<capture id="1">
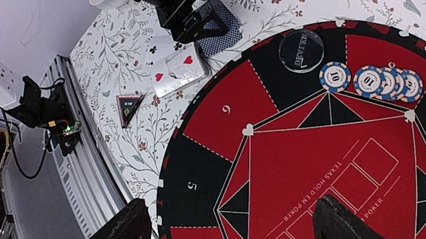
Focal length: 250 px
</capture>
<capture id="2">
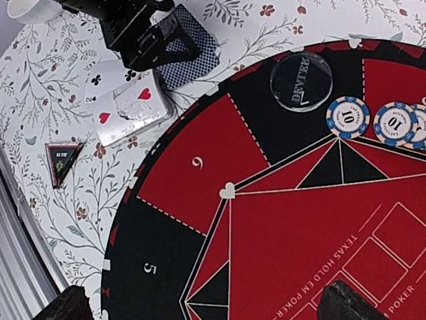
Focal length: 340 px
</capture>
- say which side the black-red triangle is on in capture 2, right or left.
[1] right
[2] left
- [2]
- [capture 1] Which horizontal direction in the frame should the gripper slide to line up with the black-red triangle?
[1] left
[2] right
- [1]
